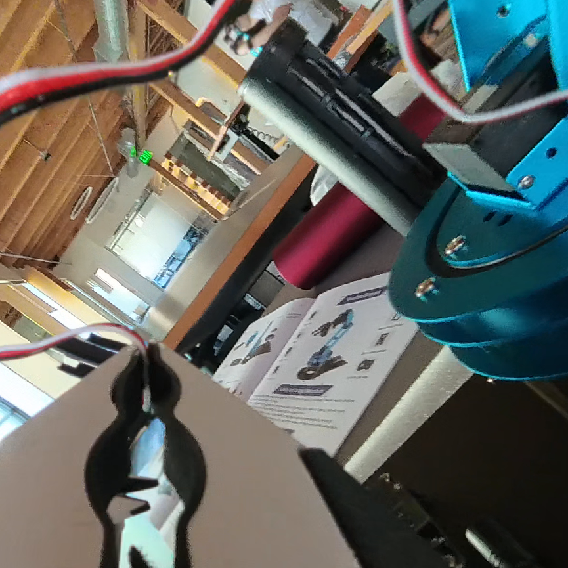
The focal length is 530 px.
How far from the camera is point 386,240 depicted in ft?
1.74

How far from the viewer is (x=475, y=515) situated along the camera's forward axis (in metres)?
0.19

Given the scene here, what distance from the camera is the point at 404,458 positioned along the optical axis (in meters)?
0.25

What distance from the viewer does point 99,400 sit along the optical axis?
101 millimetres

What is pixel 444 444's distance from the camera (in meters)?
0.24

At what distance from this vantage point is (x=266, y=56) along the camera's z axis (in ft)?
1.32

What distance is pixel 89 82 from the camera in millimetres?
108

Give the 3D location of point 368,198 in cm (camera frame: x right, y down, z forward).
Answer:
(5.5, -5.5, 44.1)

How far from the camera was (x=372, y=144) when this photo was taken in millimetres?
422

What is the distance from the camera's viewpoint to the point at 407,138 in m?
0.43
